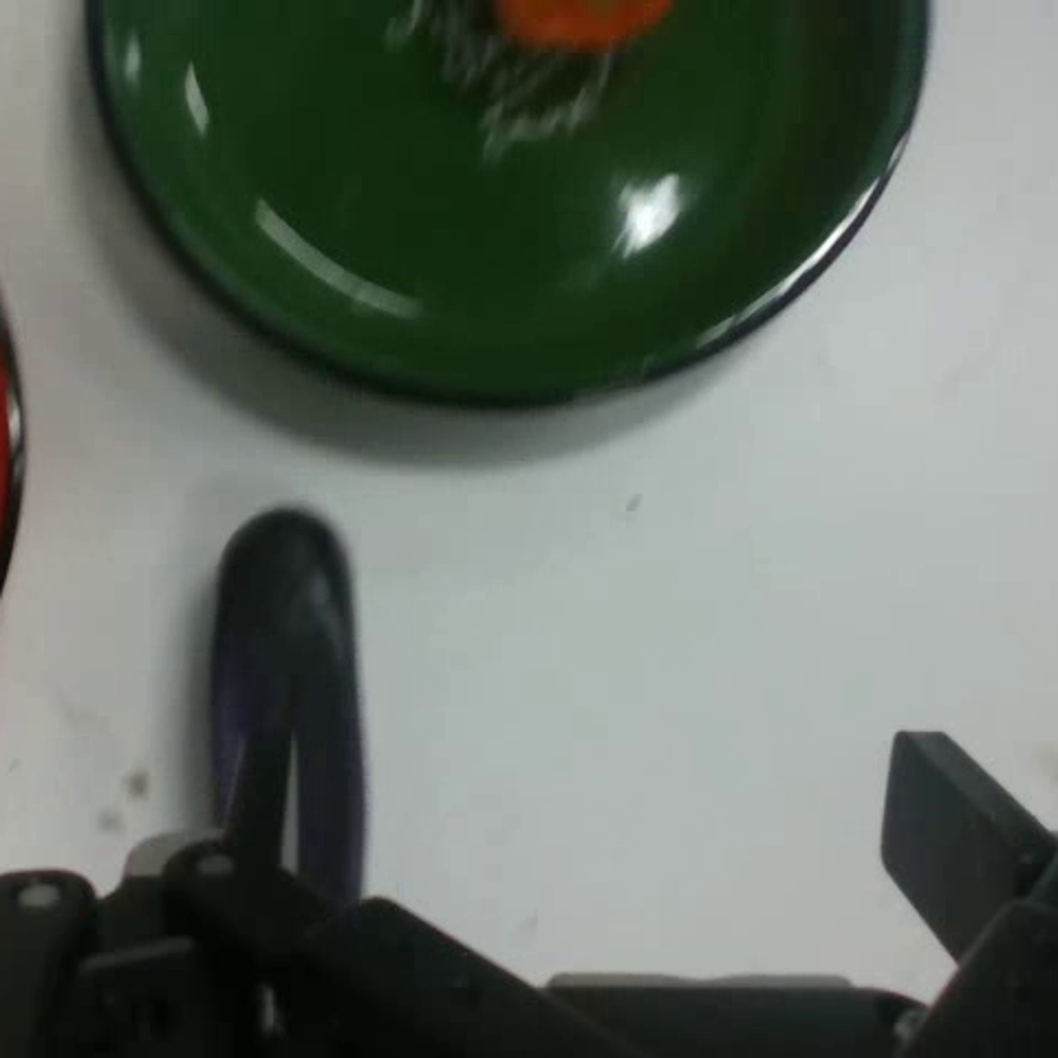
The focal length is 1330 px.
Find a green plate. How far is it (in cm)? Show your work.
Location: (318, 241)
Edge pixels: (142, 203), (873, 203)
Span in pixels = 873 - 142 = 731 px
True span ~ 19.0 cm
Distance from the camera = focal length * true span / span in pixels = 1330 * 19.0 / 731 = 34.6 cm
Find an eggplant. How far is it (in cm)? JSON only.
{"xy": [287, 684], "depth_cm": 31.4}
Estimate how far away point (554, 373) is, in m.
0.348
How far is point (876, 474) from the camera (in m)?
0.366
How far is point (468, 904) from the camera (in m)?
0.351
